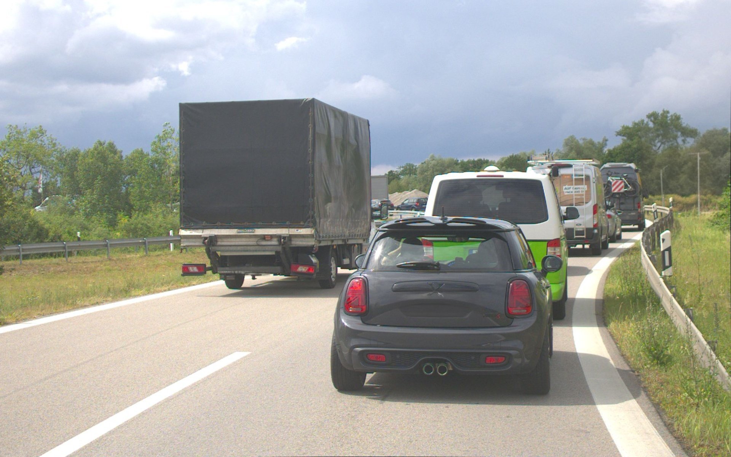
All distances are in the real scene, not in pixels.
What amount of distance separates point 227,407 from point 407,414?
1382 mm

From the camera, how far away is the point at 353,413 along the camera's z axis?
31.7 feet

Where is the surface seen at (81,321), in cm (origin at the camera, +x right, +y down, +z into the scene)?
(-376, 129, 1739)

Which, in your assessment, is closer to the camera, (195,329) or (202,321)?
(195,329)

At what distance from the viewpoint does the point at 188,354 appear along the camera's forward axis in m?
13.4

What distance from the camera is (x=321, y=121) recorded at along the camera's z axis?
2102 centimetres

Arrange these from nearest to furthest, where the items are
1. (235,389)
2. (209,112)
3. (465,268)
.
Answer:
(235,389)
(465,268)
(209,112)

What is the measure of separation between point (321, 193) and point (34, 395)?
1081 cm

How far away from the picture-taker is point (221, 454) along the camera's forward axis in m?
8.05

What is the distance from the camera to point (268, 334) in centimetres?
1544

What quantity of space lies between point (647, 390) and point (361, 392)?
7.84ft

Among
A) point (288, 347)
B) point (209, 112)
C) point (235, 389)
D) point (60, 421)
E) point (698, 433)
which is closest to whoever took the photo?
point (698, 433)

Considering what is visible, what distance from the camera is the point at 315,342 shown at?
1443 cm

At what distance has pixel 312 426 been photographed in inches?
357

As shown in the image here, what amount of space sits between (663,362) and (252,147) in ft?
35.4

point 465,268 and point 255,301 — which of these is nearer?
point 465,268

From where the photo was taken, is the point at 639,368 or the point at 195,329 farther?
the point at 195,329

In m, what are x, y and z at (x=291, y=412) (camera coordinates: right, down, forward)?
(-0.54, 1.40, 9.77)

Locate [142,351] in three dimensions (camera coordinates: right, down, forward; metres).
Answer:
(-2.31, 1.33, 13.66)

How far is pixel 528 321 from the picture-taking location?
9.94 m

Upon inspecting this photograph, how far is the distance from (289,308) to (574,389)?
29.2ft

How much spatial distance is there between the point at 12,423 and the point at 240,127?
40.9 ft

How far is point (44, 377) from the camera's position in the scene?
462 inches
